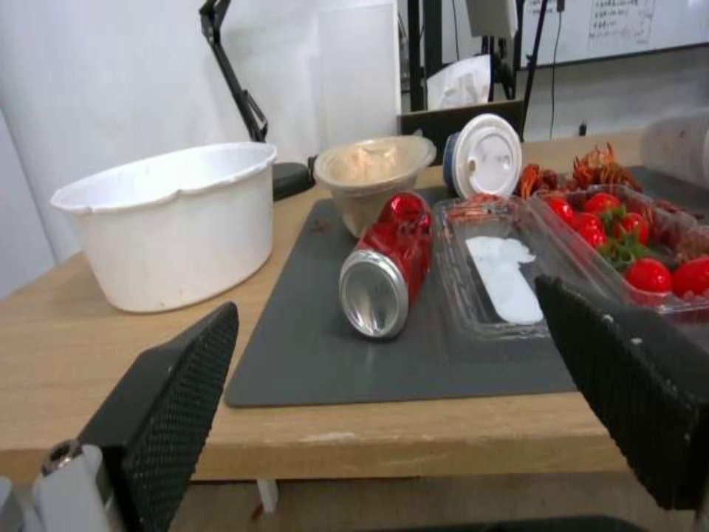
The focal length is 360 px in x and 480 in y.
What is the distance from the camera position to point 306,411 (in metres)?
0.23

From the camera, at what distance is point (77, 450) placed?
6.2 cm

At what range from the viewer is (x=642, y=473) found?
0.255 feet

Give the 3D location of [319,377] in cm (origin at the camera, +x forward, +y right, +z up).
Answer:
(25.4, -2.2, -5.5)

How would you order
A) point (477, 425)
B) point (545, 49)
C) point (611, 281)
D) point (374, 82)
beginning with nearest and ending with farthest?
1. point (477, 425)
2. point (611, 281)
3. point (374, 82)
4. point (545, 49)

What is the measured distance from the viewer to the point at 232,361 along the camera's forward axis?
28.6 centimetres

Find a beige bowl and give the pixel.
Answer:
[374, 174]

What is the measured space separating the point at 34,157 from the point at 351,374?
100.4 cm

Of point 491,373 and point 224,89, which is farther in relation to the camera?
point 224,89

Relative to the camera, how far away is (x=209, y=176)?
1.641ft

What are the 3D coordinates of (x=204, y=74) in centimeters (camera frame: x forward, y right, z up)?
(78.3, -31.9, 32.1)

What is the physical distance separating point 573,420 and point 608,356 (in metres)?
0.14

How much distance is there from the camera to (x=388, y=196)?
378 mm

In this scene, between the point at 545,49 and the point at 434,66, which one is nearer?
the point at 434,66

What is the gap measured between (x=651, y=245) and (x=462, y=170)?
0.20 m

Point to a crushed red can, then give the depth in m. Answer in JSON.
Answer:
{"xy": [387, 262], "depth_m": 0.257}

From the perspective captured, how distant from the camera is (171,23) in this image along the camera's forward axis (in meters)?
0.75

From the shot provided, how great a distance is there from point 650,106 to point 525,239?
305.9 centimetres

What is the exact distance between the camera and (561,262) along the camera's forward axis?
307 millimetres
